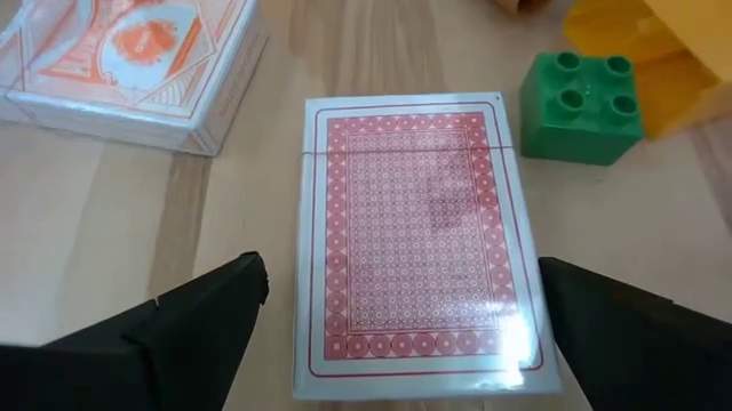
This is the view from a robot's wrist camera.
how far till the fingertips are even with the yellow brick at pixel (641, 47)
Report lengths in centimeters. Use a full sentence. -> The gripper's remaining advance to be level with the yellow brick at pixel (641, 47) is 4.6 cm.
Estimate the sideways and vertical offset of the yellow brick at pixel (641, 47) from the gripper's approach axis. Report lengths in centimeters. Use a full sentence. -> To center the yellow brick at pixel (641, 47) on the tool axis, the gripper moves 8.6 cm right and 6.3 cm up.
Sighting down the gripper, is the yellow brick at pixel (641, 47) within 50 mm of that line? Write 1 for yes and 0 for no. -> 0
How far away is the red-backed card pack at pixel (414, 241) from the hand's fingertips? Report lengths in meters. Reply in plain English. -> Straight-line range from the fingertips to the red-backed card pack at pixel (414, 241): 0.009 m.
